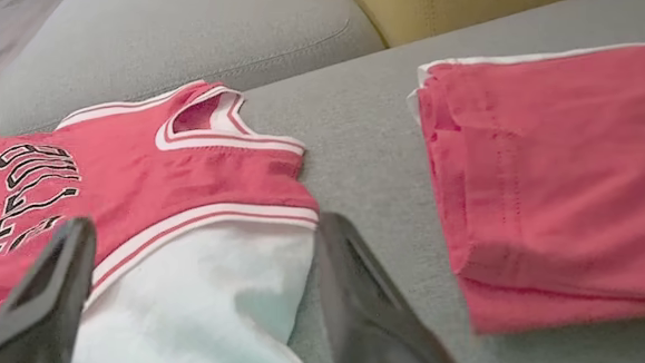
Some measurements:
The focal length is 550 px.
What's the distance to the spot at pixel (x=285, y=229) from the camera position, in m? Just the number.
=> 0.27
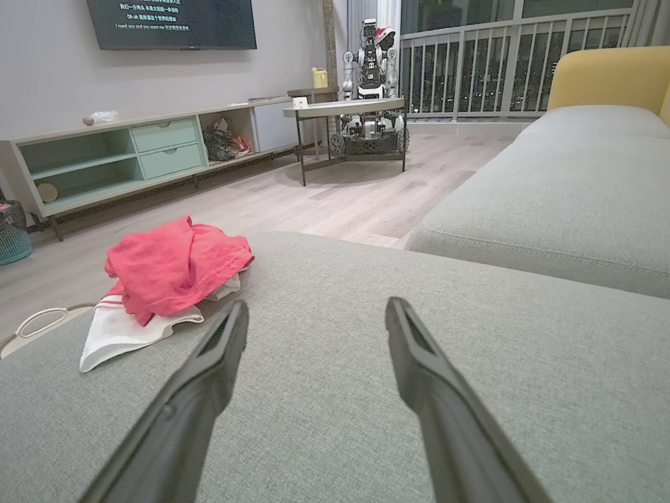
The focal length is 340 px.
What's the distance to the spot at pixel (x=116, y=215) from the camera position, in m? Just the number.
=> 1.95
